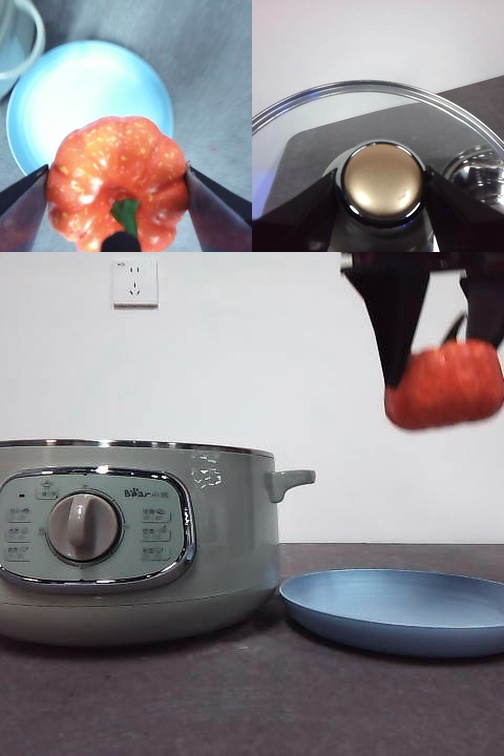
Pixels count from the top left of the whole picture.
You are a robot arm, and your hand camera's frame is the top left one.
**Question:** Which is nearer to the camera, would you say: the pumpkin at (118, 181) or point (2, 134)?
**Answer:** The pumpkin at (118, 181)

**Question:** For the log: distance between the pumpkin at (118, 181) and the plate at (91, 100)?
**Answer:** 8.5in

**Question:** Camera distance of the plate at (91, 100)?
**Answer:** 12.2in

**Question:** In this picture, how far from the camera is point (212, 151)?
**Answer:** 13.6in

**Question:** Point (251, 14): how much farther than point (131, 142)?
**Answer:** 9.4in

